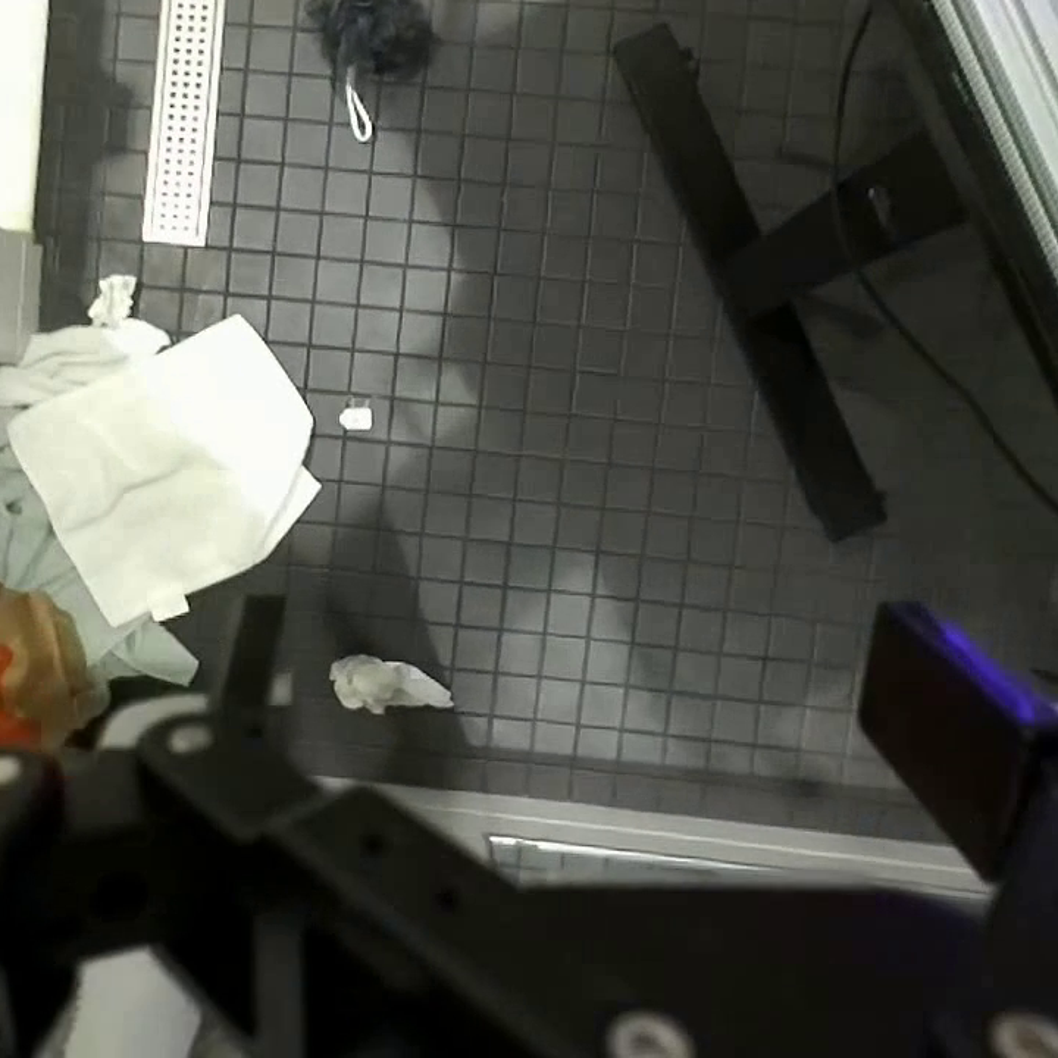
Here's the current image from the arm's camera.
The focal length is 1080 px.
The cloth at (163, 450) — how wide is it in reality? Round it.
The physical width of the cloth at (163, 450) comes out to 32 centimetres.
